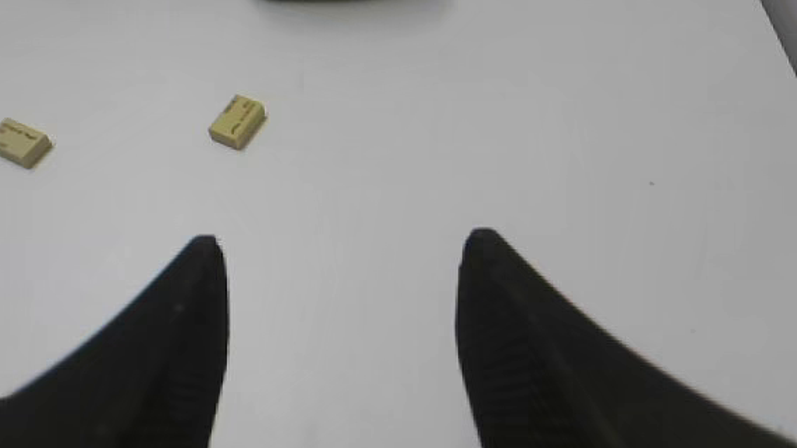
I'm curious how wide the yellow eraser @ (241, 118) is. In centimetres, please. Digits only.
2.2
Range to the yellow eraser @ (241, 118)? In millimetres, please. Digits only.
414
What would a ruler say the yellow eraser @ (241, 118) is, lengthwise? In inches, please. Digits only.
1.3
